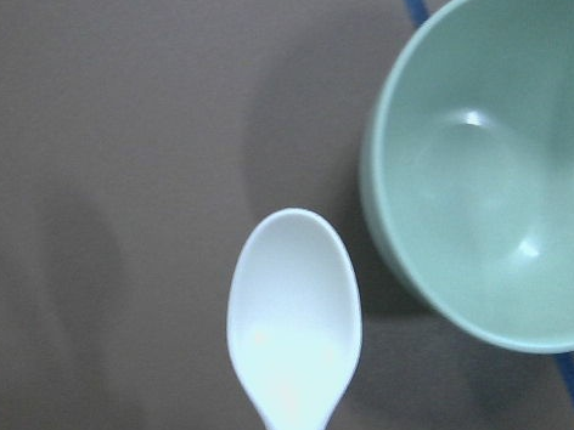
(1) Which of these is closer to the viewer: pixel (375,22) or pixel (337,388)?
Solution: pixel (337,388)
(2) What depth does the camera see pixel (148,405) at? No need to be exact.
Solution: 23 cm
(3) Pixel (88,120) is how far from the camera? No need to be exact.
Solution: 23 cm
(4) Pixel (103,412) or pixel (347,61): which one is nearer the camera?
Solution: pixel (103,412)
